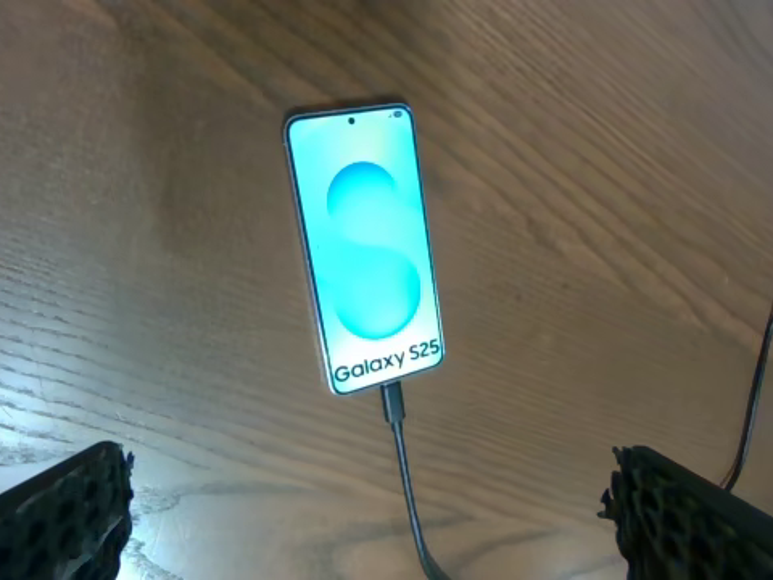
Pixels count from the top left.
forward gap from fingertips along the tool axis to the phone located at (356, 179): 8 in
